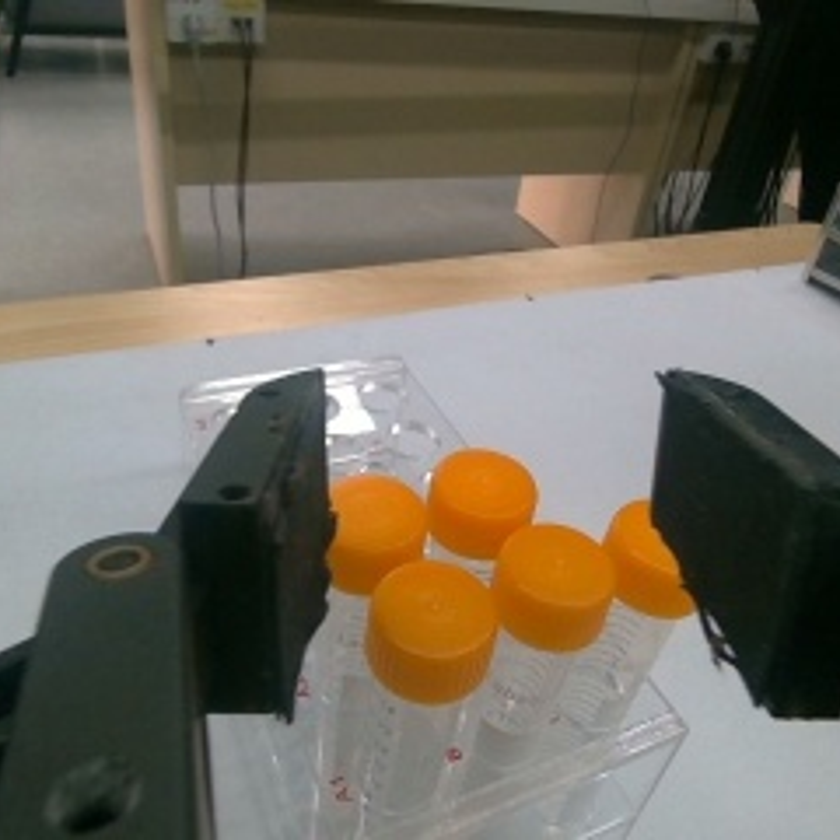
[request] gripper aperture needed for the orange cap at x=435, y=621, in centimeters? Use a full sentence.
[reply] Edge to edge, the orange cap at x=435, y=621 spans 2.0 cm.
